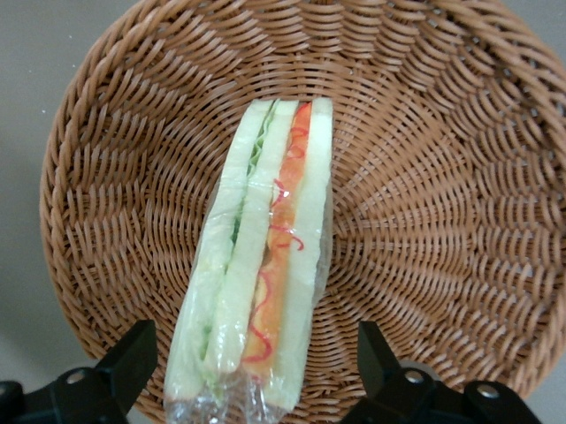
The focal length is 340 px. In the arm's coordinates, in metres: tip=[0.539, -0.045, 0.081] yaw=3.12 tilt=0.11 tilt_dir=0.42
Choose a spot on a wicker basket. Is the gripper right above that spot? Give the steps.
Wicker basket: pixel (445, 88)
Where the gripper would land: (260, 326)
Offset right in the image ≈ 0.094 m
Offset up in the image ≈ 0.114 m
Image right, in the arm's axes = (cos(yaw), sin(yaw)) = (cos(3.12), sin(3.12)) = (-1.000, 0.022)
Image up, in the arm's axes = (-sin(yaw), cos(yaw)) = (-0.022, -1.000)
Move = offset right * image right + offset up * image up = 0.094 * (-1.000, 0.022) + 0.114 * (-0.022, -1.000) = (-0.097, -0.112) m
Target = tip + move = (0.539, -0.045) + (-0.097, -0.112) = (0.442, -0.157) m
Distance to move = sqrt((-0.097)^2 + (-0.112)^2) = 0.148 m
Lined up (within 0.02 m)? 0.148 >= 0.02, so no
